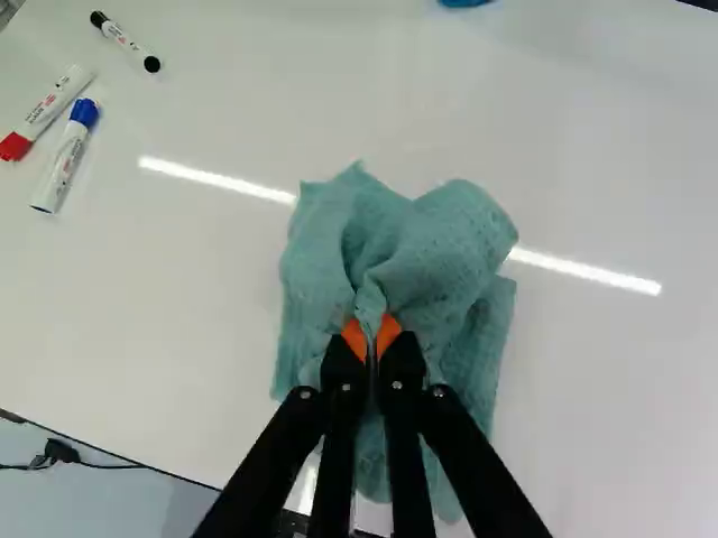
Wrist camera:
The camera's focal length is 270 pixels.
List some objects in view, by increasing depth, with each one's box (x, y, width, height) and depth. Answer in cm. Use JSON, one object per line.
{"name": "blue object", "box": [70, 99, 29, 30], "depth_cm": 25.5}
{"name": "black marker", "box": [90, 11, 72, 63], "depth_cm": 27.1}

